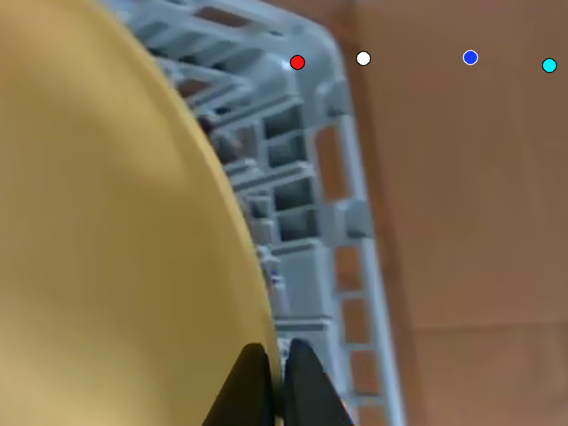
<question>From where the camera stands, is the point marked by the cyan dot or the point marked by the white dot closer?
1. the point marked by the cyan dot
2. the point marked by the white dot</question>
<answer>1. the point marked by the cyan dot</answer>
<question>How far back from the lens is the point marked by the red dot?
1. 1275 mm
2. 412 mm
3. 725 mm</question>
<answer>2. 412 mm</answer>
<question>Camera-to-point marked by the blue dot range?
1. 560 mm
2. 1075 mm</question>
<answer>1. 560 mm</answer>
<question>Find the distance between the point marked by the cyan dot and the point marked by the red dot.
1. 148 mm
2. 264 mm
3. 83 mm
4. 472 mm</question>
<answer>2. 264 mm</answer>
